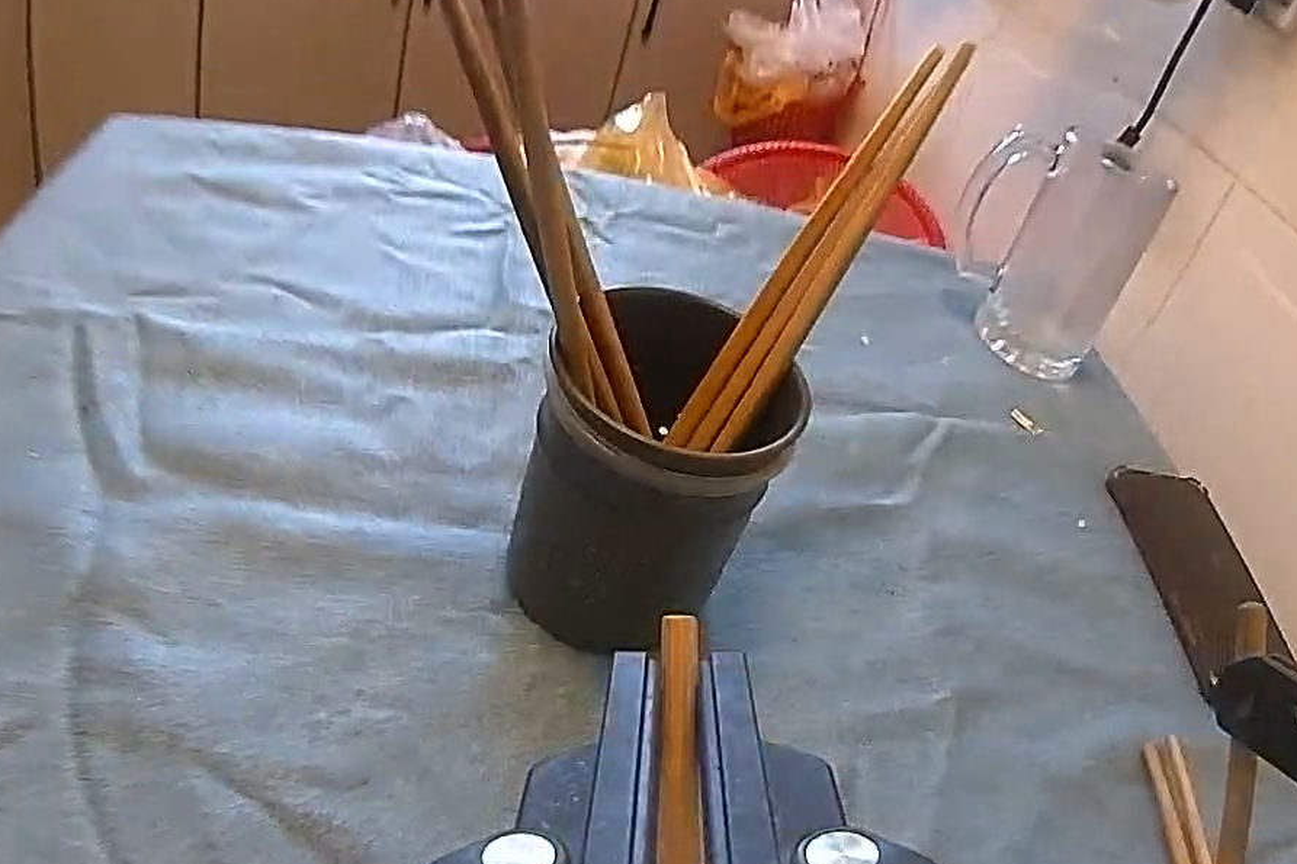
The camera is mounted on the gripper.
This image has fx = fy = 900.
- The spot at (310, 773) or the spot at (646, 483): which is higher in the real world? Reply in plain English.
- The spot at (646, 483) is higher.
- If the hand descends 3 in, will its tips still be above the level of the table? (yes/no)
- yes
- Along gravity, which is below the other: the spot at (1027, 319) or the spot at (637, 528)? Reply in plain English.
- It's the spot at (1027, 319).
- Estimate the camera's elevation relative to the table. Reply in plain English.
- It's 9.9 in up.
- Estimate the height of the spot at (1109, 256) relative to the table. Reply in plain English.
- Its height is 3.6 in.
